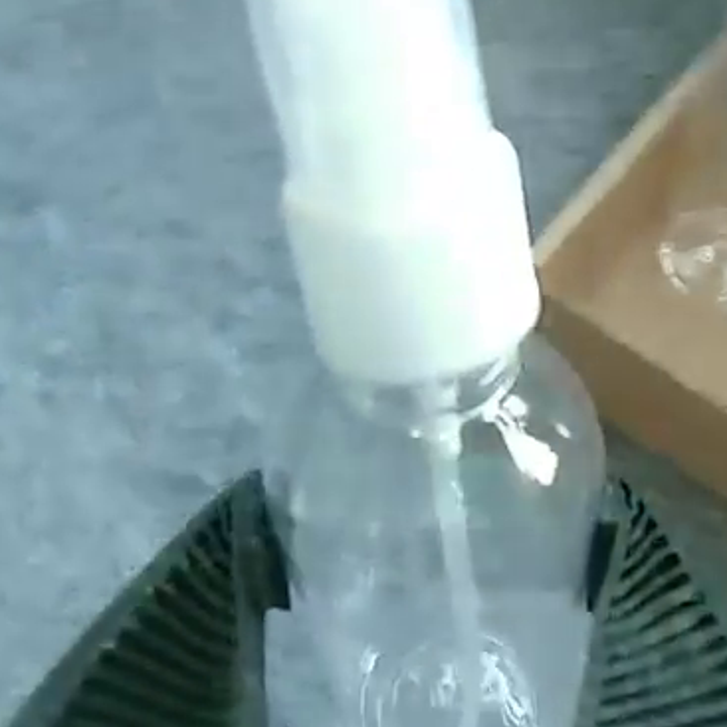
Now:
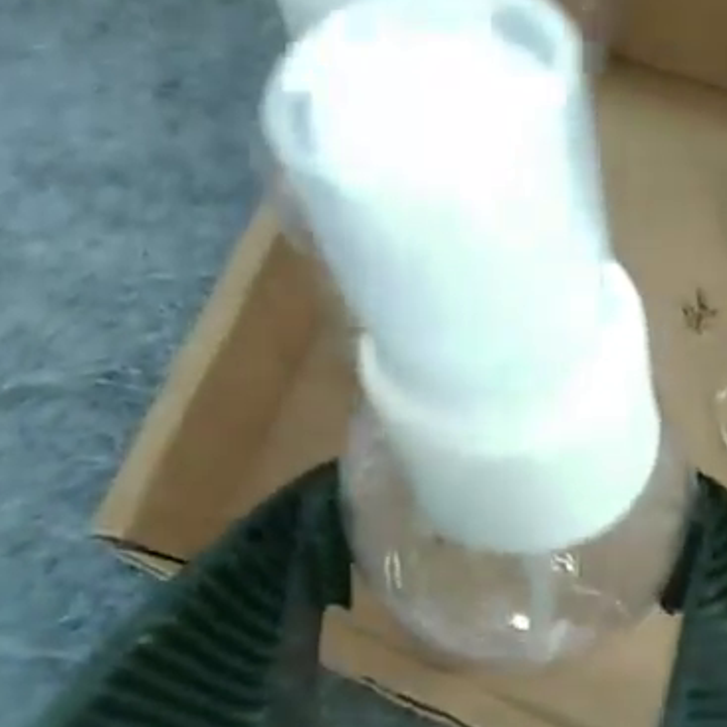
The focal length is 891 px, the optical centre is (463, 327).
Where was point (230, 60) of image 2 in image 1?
[593, 88]
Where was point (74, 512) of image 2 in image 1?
hidden
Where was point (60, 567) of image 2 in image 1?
hidden
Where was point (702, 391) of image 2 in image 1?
out of view
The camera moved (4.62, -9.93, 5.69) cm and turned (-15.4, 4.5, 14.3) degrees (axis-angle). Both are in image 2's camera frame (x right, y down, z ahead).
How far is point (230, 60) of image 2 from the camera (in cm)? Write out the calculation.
Same point in image 1: (593, 88)
Lens distortion: small
Corrected for the turn = (593, 88) rotated by (15.4, -4.5, -14.3) degrees = (432, -211)
Parallax in y = -211 − 60 = -271 px
Pixels from centre = -211 − 327 = -538 px
Depth = (focal length × move down − pixels from centre × move ahead) ÷ parallax = (891 × (-9.93) − (-538) × 5.69) ÷ (-271) = (-8847.63 − (-3061.22)) ÷ (-271) = -5786.41 ÷ (-271) = 21.4 cm
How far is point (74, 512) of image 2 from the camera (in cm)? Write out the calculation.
Same point in image 1: hidden, so can't triangulate
Depth ≈ 18.1 cm
